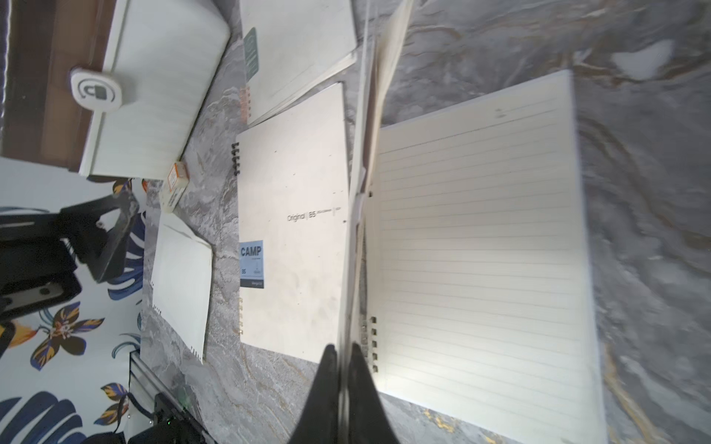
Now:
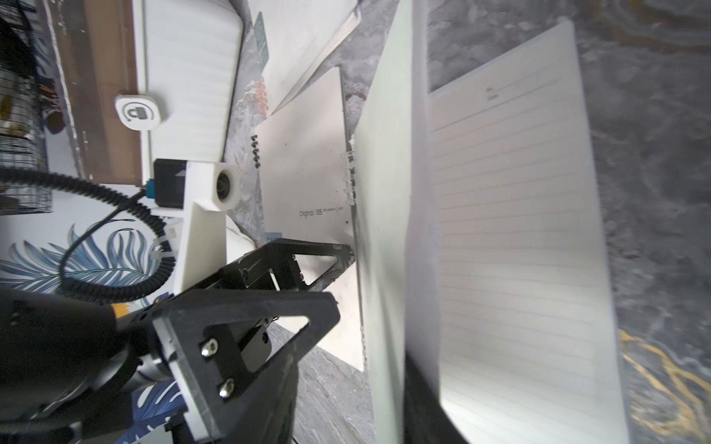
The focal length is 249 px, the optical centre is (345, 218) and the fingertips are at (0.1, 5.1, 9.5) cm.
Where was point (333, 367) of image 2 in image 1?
[294, 373]
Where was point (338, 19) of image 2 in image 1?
[336, 55]
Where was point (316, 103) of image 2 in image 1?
[312, 117]
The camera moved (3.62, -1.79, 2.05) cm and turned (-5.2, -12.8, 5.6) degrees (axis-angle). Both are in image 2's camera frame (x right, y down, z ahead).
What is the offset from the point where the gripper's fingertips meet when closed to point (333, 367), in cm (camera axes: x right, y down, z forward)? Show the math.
Match in image 1: (294, 373)
Lens distortion: small
Corrected for the turn = (294, 373) rotated by (5.2, 12.8, -5.6) degrees = (365, 343)
Shift in x = 365 − 333 = 32 px
Pixels from centre = 365 − 345 = 20 px
Depth = (focal length × move right − pixels from centre × move ahead) / shift = (249 × 3.62 − 20 × 2.05) / 32 = (901.38 − 41) / 32 = 860.38 / 32 = 26.9 cm
Right of the camera ≈ -1.3 cm
Down from the camera ≈ 15.1 cm
Offset = (right, down, depth) − fingertips = (-1.3, 15.1, 26.9) − (0.1, 5.1, 9.5) = (-1.4, 10.0, 17.4) cm
Between the fingers? no
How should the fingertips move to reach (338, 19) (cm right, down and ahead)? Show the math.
Match in image 1: (336, 55)
Lens distortion: small
Corrected for the turn = (336, 55) rotated by (5.2, 12.8, -5.6) degrees = (375, 18)
Shift in x = 375 − 338 = 37 px
Pixels from centre = 375 − 345 = 30 px
Depth = (focal length × move right − pixels from centre × move ahead) / shift = (249 × 3.62 − 30 × 2.05) / 37 = (901.38 − 61.5) / 37 = 839.88 / 37 = 22.7 cm
Right of the camera ≈ -0.6 cm
Down from the camera ≈ -16.9 cm
Offset = (right, down, depth) − fingertips = (-0.6, -16.9, 22.7) − (0.1, 5.1, 9.5) = (-0.7, -22.0, 13.2) cm
Between the fingers? no
